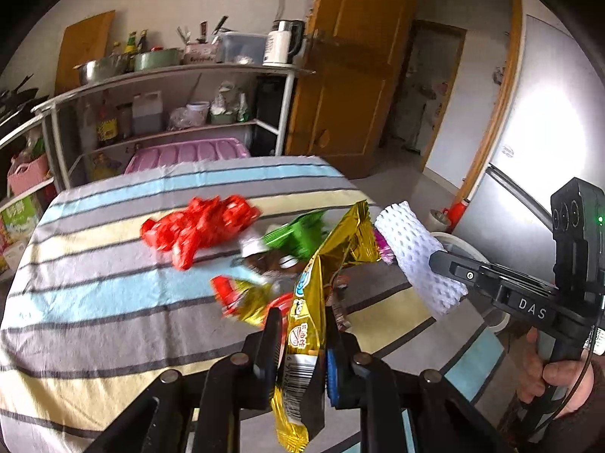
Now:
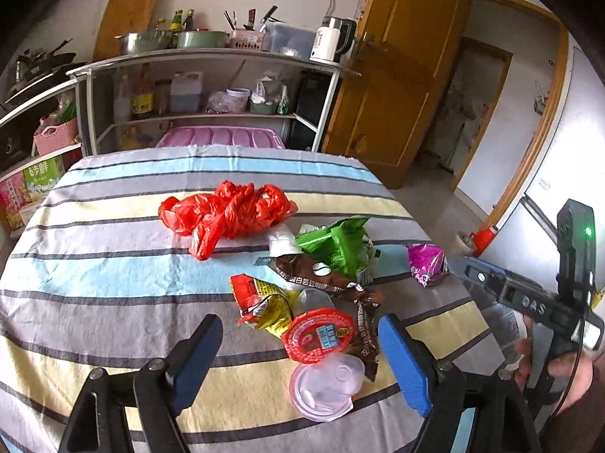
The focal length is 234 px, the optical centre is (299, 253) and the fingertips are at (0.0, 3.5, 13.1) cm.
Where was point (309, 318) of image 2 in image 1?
[280, 302]
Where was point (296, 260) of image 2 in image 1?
[266, 257]
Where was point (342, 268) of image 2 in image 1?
[307, 258]
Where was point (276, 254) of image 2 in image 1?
[247, 255]
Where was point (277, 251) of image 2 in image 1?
[248, 252]
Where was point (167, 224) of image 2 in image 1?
[150, 244]
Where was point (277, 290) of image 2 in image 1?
[252, 285]
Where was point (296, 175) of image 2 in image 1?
[260, 180]
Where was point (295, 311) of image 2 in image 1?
[269, 300]
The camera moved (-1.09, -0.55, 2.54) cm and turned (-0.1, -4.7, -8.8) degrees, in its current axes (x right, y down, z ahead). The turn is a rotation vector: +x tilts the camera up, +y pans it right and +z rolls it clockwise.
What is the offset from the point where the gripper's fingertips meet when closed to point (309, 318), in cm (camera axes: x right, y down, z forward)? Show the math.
Match in image 1: (280, 302)
Lens distortion: small
Corrected for the turn = (280, 302) rotated by (0.1, 4.7, 8.8) degrees = (292, 299)
Shift in y = 299 - 318 = -19 px
Pixels from centre = 299 - 253 = 46 px
Depth = (focal length * move down - pixels from centre * move ahead) / shift = (234 * (-0.55) - 46 * 2.54) / (-19) = (-128.7 - 116.84) / (-19) = -245.54 / (-19) = 12.9 cm
Right of the camera = (x - centre x) * depth / focal length = (309 - 299) * 12.9 / 234 = 0.6 cm
Down from the camera = (y - centre y) * depth / focal length = (318 - 253) * 12.9 / 234 = 3.6 cm
Offset = (right, down, depth) - fingertips = (0.6, 3.6, 12.9) - (0.0, 3.5, 13.1) = (0.6, 0.1, -0.2) cm
If I closed now, would that point be between the fingertips? yes
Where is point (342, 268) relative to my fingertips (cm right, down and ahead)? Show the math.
Match in image 1: (307, 258)
Lens distortion: small
Corrected for the turn = (307, 258) rotated by (0.1, 4.7, 8.8) degrees = (325, 260)
Shift in x = 325 - 342 = -17 px
Pixels from centre = 325 - 299 = 26 px
Depth = (focal length * move right - pixels from centre * move ahead) / shift = (234 * (-1.09) - 26 * 2.54) / (-17) = (-255.06 - 66.04) / (-17) = -321.1 / (-17) = 18.9 cm
Right of the camera = (x - centre x) * depth / focal length = (342 - 299) * 18.9 / 234 = 3.5 cm
Down from the camera = (y - centre y) * depth / focal length = (268 - 253) * 18.9 / 234 = 1.2 cm
Offset = (right, down, depth) - fingertips = (3.5, 1.2, 18.9) - (0.0, 3.5, 13.1) = (3.5, -2.3, 5.8) cm
If I closed now, would that point be between the fingertips? no
